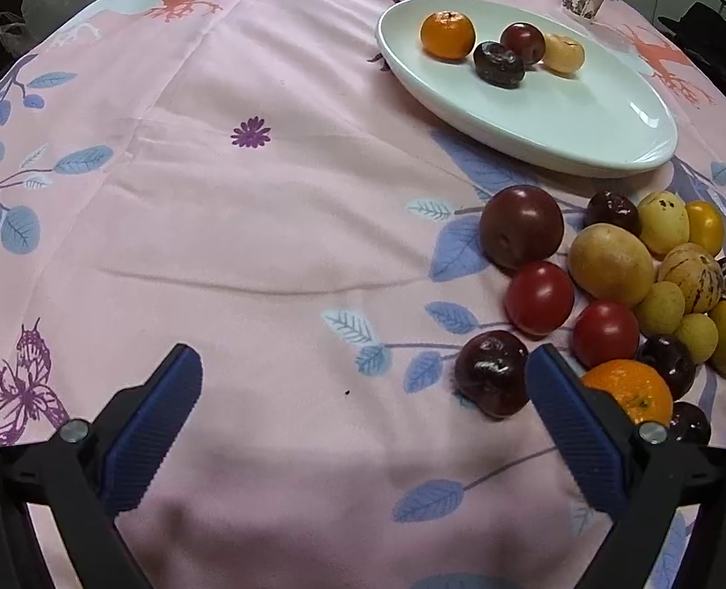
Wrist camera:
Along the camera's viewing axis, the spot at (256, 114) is 232 millimeters out.
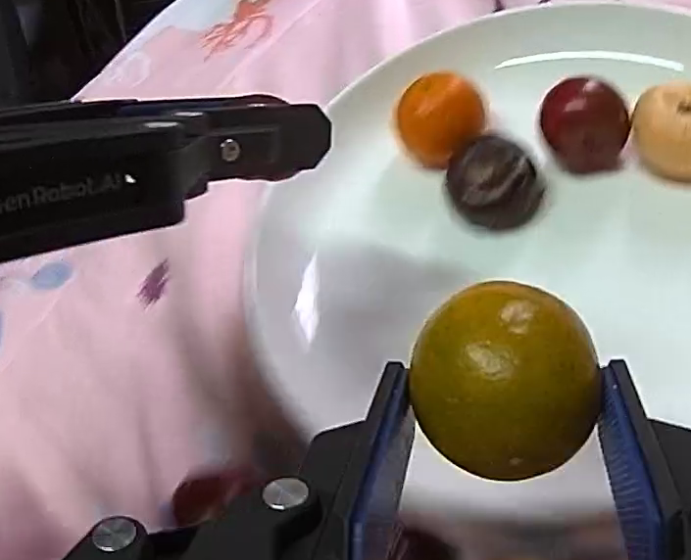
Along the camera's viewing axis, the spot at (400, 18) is 393 millimeters out.
